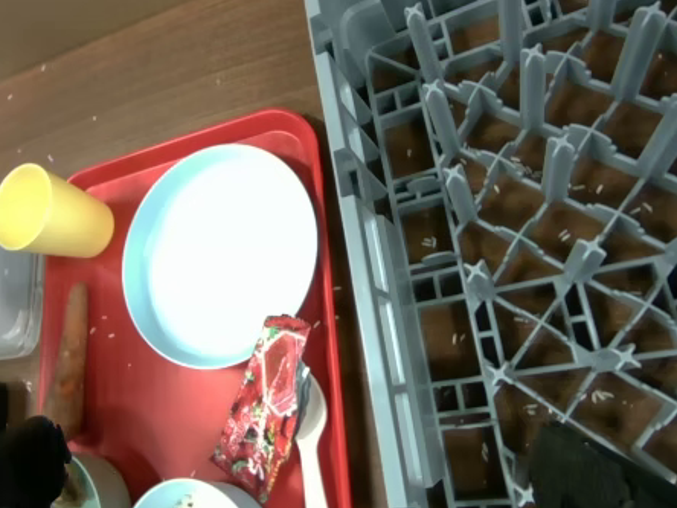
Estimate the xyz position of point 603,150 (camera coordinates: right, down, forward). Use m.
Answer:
(0.159, -0.063, 0.313)

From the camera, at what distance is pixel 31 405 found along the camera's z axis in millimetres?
454

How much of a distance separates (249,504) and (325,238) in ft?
0.644

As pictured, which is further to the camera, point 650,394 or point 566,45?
point 566,45

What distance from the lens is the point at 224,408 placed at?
0.380 m

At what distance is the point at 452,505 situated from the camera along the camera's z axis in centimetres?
30.0

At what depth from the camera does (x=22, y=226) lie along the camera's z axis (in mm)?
411

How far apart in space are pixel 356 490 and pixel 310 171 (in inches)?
9.32

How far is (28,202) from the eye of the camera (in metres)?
0.412

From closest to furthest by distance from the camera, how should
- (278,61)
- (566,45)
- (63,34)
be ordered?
(566,45), (278,61), (63,34)

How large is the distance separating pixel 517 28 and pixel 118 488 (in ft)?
1.458

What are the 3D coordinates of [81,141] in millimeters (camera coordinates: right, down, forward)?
(-275, -121, 506)

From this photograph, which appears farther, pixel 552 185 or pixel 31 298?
pixel 31 298

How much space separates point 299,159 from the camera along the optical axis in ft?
1.320

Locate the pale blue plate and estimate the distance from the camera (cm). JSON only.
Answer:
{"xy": [218, 255], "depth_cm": 41.0}

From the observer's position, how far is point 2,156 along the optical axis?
0.552m

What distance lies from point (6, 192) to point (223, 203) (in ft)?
0.625

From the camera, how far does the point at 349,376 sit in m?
0.354
